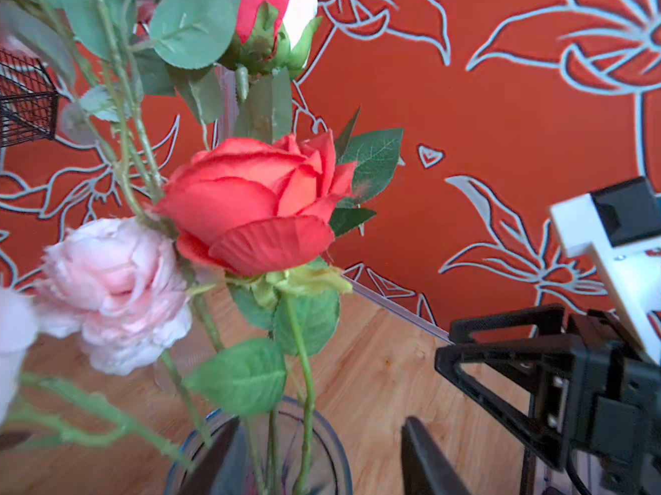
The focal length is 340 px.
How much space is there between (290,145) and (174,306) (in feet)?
0.274

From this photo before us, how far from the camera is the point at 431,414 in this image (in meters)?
0.475

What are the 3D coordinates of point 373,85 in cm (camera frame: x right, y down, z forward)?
(7.0, -24.9, 55.2)

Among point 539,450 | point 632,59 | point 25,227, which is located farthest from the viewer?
point 25,227

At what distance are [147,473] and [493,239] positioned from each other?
1.831 feet

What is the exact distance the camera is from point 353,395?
47.9 centimetres

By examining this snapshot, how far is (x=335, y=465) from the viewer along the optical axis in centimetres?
20.0

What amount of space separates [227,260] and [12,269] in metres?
0.578

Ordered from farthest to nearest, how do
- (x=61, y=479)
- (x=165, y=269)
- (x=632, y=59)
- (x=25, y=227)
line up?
(x=25, y=227), (x=632, y=59), (x=61, y=479), (x=165, y=269)

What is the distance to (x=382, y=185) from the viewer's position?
0.212m

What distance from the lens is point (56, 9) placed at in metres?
0.144

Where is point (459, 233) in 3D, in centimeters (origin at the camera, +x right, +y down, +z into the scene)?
(21.9, -2.3, 57.7)

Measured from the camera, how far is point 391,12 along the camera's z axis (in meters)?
0.494

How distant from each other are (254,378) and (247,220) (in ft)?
0.236

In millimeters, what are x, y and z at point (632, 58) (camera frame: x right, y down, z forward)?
(342, -201, 387)

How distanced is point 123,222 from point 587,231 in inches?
9.53

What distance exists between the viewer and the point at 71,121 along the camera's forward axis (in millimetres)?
154

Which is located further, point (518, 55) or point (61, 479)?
point (518, 55)

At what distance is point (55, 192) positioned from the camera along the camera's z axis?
512mm

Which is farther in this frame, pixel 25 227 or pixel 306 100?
pixel 306 100

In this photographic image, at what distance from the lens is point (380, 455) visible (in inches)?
16.63

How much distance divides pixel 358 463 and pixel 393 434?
0.061m
